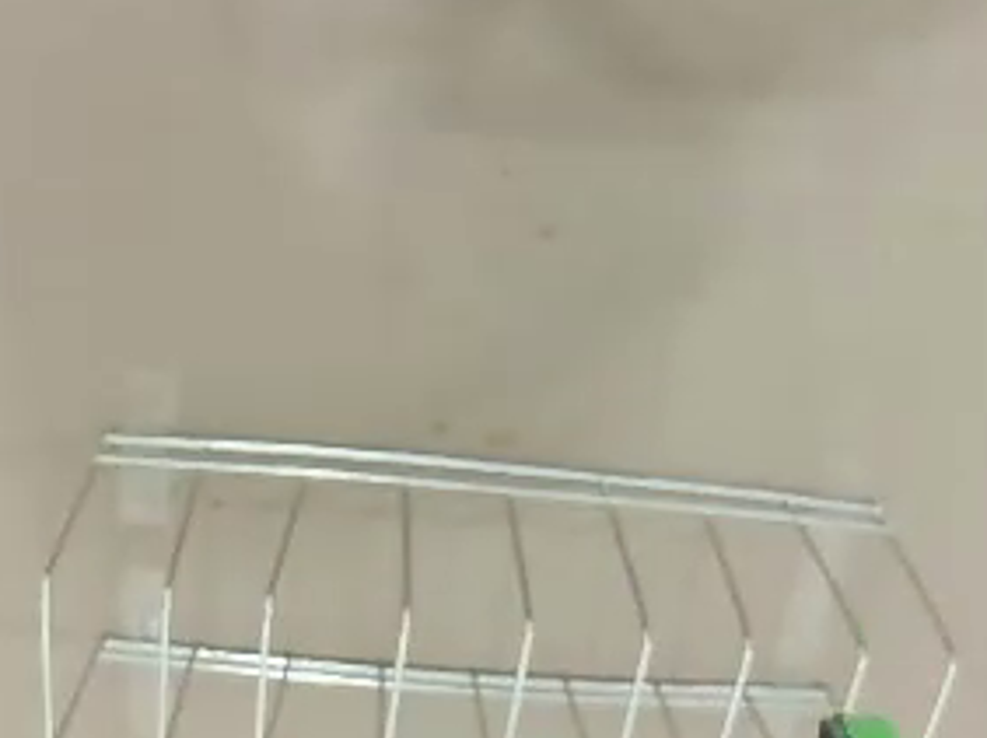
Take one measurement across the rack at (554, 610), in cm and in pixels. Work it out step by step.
Actual size ≈ 37.9 cm
Opposite edges: (43, 590), (954, 657)
Size in pixels = sqrt((954 - 43)^2 + (657 - 590)^2) = 913 px
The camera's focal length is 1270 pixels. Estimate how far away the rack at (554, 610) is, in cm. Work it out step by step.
Distance = focal length * actual size / size in pixels = 1270 * 37.9 / 913 = 52.7 cm
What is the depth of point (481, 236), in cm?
43.7
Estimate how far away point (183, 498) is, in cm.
47.0
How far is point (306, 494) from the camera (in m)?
0.472
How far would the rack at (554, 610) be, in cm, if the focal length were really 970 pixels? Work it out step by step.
Distance = focal length * actual size / size in pixels = 970 * 37.9 / 913 = 40.3 cm
